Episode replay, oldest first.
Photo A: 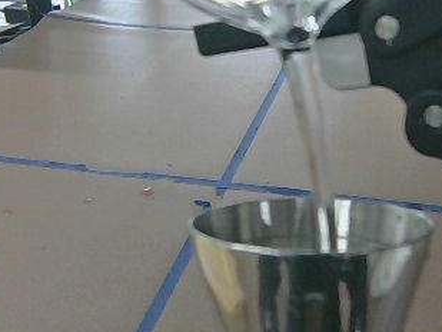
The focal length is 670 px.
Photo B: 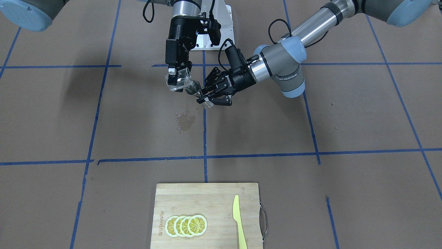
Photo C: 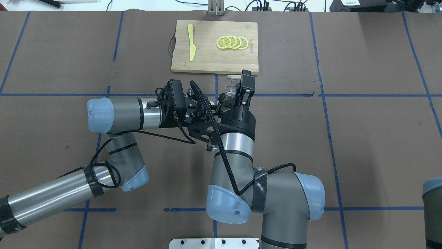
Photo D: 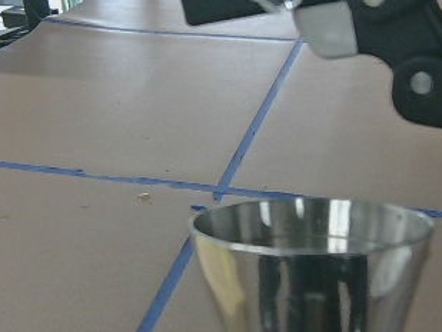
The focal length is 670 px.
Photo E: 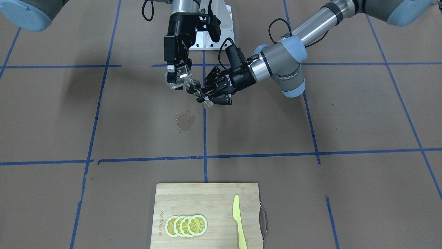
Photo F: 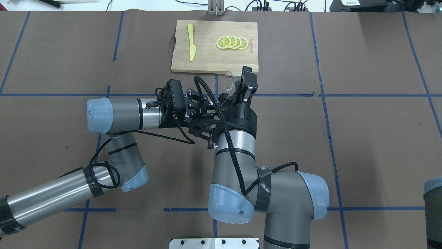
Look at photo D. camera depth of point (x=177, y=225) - 21.4 inches
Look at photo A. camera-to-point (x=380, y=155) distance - 24.3 inches
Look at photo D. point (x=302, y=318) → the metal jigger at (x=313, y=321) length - 0.1 inches
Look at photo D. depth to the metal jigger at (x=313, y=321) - 5.3 inches
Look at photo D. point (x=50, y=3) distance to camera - 48.3 inches
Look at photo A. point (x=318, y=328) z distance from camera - 5.8 inches
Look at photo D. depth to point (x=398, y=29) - 5.0 inches
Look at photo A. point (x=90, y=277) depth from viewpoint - 19.2 inches
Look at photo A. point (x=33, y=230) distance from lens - 21.2 inches
